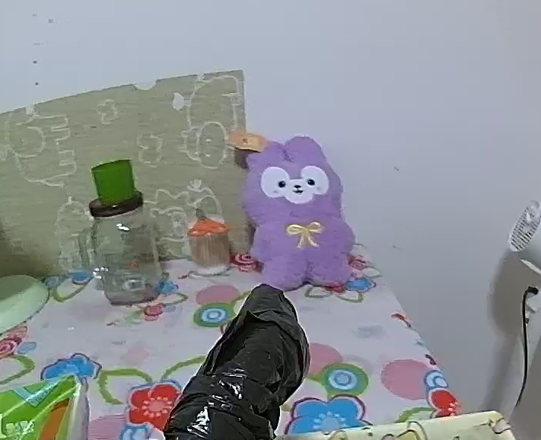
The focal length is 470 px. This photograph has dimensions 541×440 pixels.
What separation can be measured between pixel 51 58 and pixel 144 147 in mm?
205

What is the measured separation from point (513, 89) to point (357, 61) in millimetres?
281

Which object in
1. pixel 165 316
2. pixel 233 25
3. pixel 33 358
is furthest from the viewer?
pixel 233 25

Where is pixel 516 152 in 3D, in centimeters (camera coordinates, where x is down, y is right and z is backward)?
(-14.1, 43.0, -74.7)

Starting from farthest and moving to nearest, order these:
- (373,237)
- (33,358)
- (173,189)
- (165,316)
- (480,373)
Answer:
(480,373)
(373,237)
(173,189)
(165,316)
(33,358)

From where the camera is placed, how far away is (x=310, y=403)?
402mm

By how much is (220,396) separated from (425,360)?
401 millimetres

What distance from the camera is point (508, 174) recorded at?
759 mm

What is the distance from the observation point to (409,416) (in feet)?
1.24

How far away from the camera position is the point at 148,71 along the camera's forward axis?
655 mm

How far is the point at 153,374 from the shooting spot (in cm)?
45.6

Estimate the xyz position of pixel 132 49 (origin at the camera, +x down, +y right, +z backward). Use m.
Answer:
(-0.259, -0.192, -0.641)

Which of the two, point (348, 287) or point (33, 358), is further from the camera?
point (348, 287)

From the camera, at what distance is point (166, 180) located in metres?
0.71

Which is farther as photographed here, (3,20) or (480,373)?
(480,373)

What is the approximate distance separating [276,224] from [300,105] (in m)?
0.20

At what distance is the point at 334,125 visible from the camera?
2.323 feet

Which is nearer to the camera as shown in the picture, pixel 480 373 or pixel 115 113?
pixel 115 113

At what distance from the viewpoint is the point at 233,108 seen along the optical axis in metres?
0.69

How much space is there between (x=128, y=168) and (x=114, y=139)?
13.1 centimetres

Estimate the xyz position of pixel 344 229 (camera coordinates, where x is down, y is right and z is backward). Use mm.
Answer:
(11, 99, -630)

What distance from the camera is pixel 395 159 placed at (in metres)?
0.73

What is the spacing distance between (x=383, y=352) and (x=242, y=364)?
392mm
